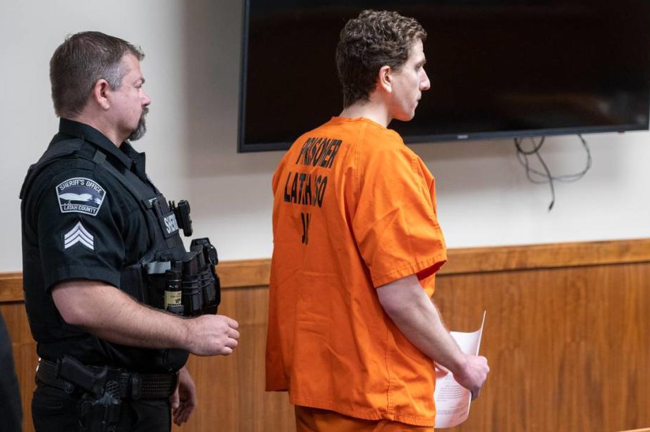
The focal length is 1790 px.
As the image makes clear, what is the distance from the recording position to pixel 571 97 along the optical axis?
6620 millimetres

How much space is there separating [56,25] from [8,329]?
3.11 feet

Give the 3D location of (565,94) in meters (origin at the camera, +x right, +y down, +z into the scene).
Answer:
(0.89, -0.45, 6.60)

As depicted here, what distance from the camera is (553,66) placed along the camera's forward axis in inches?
256

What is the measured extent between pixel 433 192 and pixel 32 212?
904 millimetres

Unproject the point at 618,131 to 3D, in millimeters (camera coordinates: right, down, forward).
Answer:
(1105, -319, 6742)

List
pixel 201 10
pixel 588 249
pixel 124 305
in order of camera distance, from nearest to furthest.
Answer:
pixel 124 305, pixel 201 10, pixel 588 249

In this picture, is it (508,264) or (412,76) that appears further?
(508,264)

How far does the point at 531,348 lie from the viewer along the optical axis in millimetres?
6915

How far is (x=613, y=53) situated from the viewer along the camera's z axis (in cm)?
664

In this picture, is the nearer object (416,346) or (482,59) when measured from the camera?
(416,346)

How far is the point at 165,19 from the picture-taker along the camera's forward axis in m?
5.75

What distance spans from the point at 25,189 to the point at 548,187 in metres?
3.48

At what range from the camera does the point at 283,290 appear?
410cm

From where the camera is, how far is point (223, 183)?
6.06 meters

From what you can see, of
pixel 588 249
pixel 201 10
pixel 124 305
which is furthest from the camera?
pixel 588 249

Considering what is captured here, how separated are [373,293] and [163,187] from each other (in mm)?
2159

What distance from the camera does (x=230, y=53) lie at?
5.91 metres

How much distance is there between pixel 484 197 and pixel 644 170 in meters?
0.83

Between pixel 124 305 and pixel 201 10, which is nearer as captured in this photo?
pixel 124 305

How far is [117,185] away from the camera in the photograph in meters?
3.84

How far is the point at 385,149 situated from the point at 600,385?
12.0 ft

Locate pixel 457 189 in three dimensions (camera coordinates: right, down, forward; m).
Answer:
(0.49, -0.10, 6.70)
